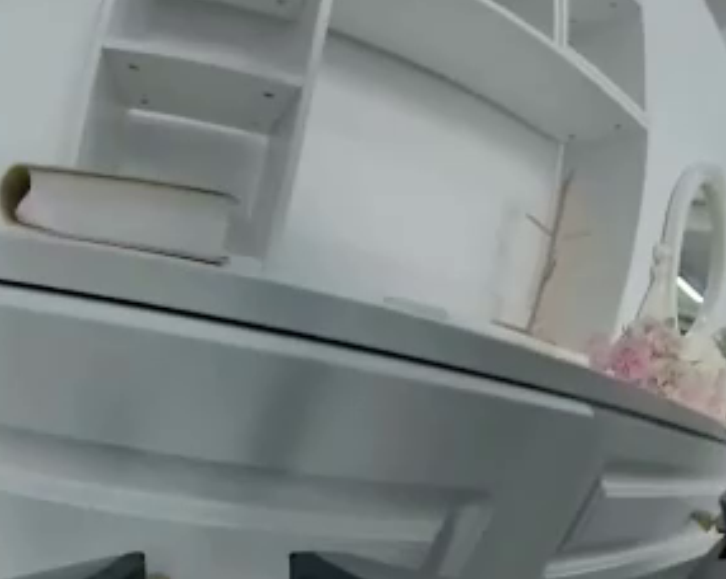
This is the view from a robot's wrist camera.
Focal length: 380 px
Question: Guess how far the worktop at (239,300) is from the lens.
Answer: 0.123 meters

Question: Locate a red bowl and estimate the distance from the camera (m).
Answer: not in frame

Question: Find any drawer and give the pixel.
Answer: (161,455)

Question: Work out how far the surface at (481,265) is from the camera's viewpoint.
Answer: 0.944 meters

